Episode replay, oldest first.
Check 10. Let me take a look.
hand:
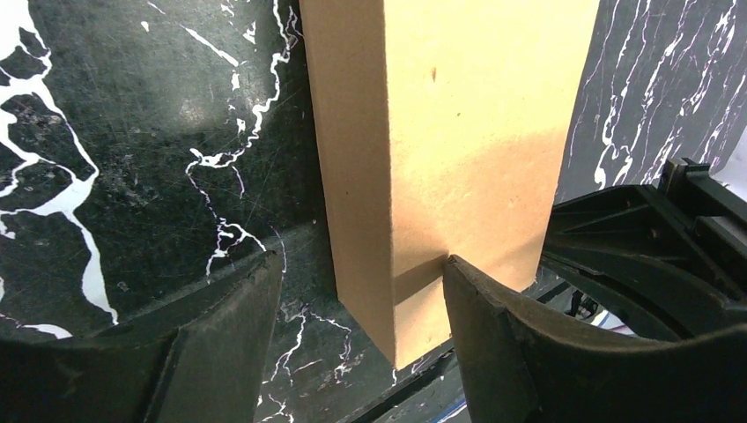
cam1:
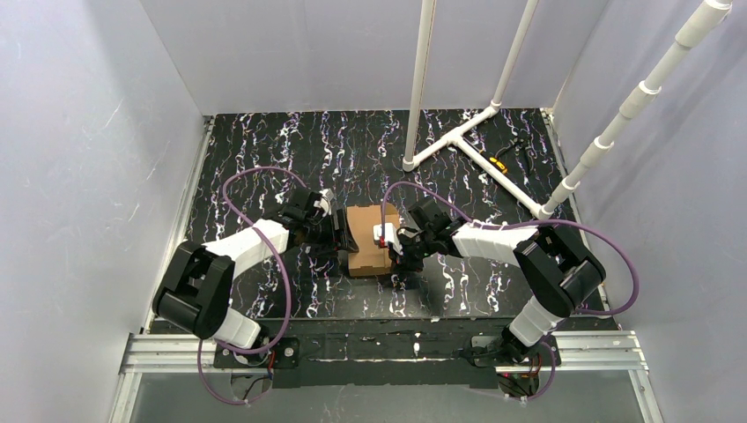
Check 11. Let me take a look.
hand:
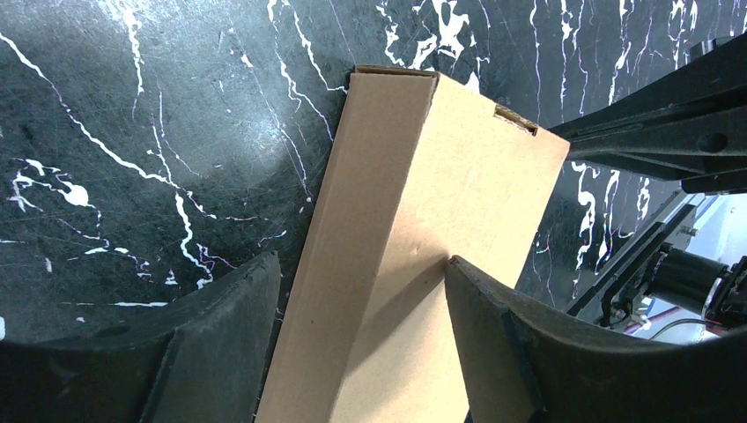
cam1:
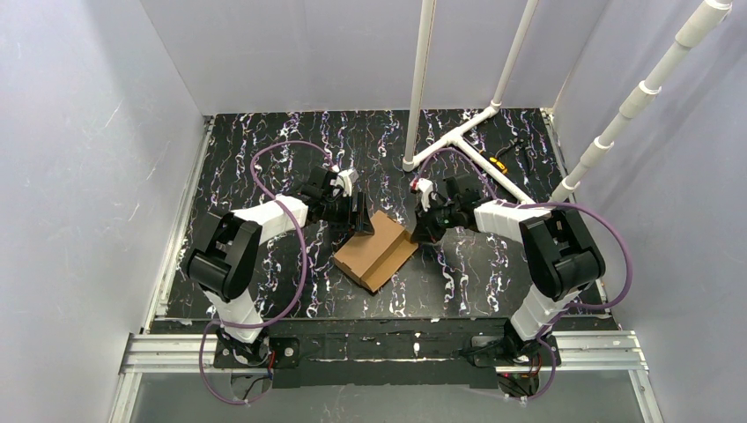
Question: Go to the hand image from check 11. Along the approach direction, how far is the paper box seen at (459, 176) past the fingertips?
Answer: 1.5 cm more.

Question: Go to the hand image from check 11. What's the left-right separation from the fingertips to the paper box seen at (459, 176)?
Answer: 3.5 cm to the right, more or less.

